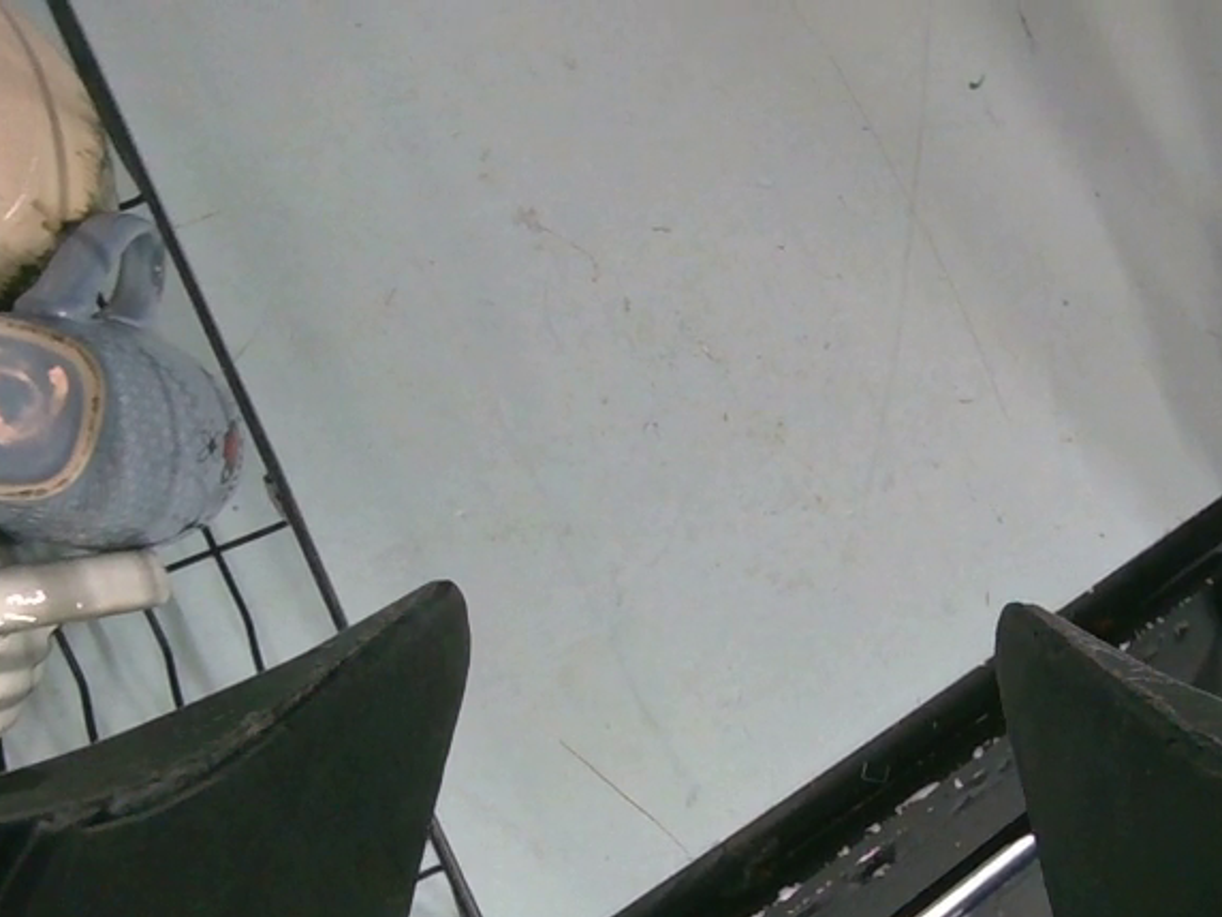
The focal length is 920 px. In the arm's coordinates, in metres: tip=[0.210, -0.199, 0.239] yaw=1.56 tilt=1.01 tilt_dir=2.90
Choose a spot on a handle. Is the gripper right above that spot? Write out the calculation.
Handle: pixel (112, 244)
Where the gripper would land: (533, 607)
Gap right in the picture ≈ -0.127 m
Gap up in the picture ≈ 0.101 m
Picture right, in the arm's axes = (cos(yaw), sin(yaw)) = (cos(1.56), sin(1.56)) = (0.011, 1.000)
Picture up, in the arm's axes = (-sin(yaw), cos(yaw)) = (-1.000, 0.011)
Move = gap right × picture right + gap up × picture up = -0.127 × (0.011, 1.000) + 0.101 × (-1.000, 0.011) = (-0.102, -0.126) m
Target = tip + move = (0.210, -0.199) + (-0.102, -0.126) = (0.108, -0.325) m
Distance to move = √((-0.102)² + (-0.126)²) = 0.162 m
Lined up (within 0.02 m)? 0.162 ≥ 0.02, so no
